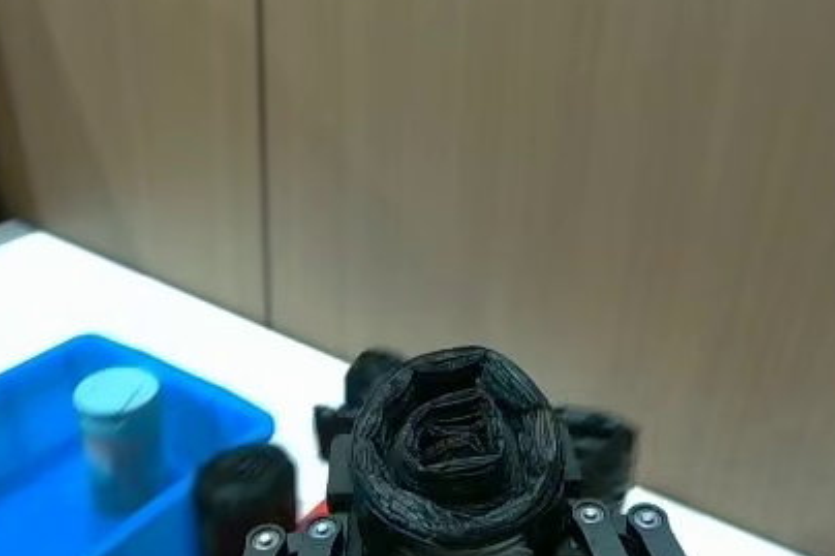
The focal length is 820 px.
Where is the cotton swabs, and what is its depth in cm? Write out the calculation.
Position in the image: (114, 433)
Edges: (85, 448), (162, 432)
Span in the image = √((162 - 85)² + (448 - 432)²) = 79 px
True span ≈ 4.5 cm
Distance = focal length · true span / span in the image = 820 · 4.5 / 79 = 46.7 cm
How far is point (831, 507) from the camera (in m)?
0.49
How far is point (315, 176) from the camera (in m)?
0.63
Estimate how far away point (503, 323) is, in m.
0.58
